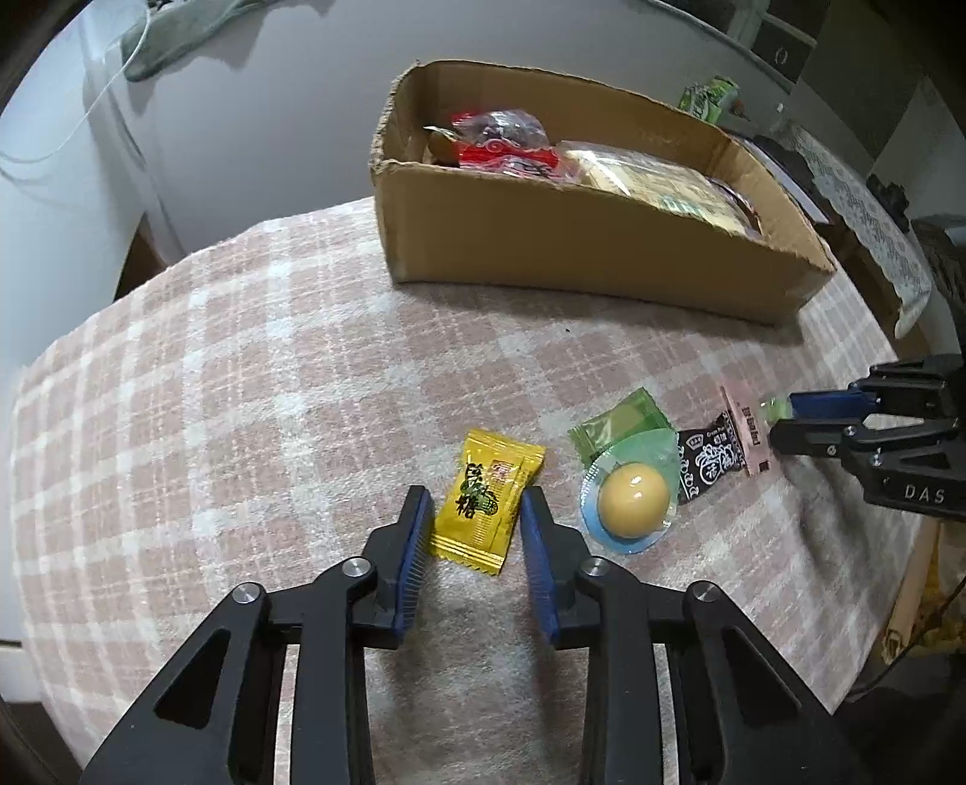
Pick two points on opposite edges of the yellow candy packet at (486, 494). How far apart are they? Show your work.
Actual size ≈ 4.6 cm
Opposite edges: (461, 562), (508, 438)
Apparent size = sqrt((508 - 461)^2 + (562 - 438)^2) = 133 px
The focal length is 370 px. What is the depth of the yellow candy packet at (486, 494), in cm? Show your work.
Distance from the camera = focal length * actual size / apparent size = 370 * 4.6 / 133 = 12.8 cm
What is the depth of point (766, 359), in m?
0.172
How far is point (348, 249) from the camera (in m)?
0.168
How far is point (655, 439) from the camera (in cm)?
13.4
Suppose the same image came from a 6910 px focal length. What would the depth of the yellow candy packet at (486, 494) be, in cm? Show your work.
Distance from the camera = focal length * actual size / apparent size = 6910 * 4.6 / 133 = 239.0 cm
